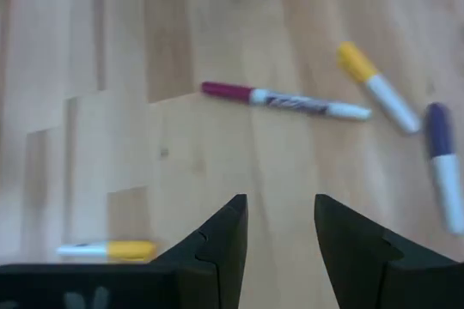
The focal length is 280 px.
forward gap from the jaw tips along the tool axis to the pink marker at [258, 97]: 13 centimeters
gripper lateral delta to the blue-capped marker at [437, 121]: right 12 centimeters
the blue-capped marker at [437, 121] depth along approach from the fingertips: 9 centimeters
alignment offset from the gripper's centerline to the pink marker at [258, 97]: left 1 centimeter, up 2 centimeters
